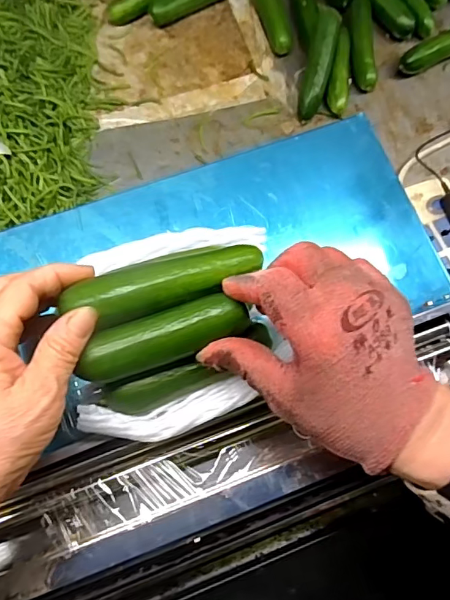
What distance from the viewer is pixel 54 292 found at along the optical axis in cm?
27.8

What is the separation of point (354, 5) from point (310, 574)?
653 mm

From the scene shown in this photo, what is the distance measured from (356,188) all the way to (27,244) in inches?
10.34

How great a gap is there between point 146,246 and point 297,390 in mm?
153

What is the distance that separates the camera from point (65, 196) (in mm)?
533

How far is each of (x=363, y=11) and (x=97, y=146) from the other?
375 mm

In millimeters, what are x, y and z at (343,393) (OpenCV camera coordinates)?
(60, 48, 239)

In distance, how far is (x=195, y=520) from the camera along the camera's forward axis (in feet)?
1.002

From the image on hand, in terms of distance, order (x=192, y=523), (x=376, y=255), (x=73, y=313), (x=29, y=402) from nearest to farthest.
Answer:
(x=29, y=402), (x=73, y=313), (x=192, y=523), (x=376, y=255)

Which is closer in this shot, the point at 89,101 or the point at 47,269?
the point at 47,269

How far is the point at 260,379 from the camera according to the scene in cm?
26.7

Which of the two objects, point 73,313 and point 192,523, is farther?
point 192,523

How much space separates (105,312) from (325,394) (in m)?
0.132

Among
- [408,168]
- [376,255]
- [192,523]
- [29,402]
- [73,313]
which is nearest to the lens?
[29,402]

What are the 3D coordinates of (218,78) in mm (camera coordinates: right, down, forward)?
(-9, -283, 616)

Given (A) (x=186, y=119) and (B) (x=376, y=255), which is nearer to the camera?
(B) (x=376, y=255)

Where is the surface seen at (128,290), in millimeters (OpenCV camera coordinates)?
(-57, -5, 275)

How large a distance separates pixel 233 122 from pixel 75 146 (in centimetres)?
19.6

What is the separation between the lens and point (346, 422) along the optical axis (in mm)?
243

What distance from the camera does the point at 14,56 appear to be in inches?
22.25

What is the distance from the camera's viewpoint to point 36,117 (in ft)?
1.794

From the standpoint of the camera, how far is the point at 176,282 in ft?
0.933

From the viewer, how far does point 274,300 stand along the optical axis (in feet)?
0.818
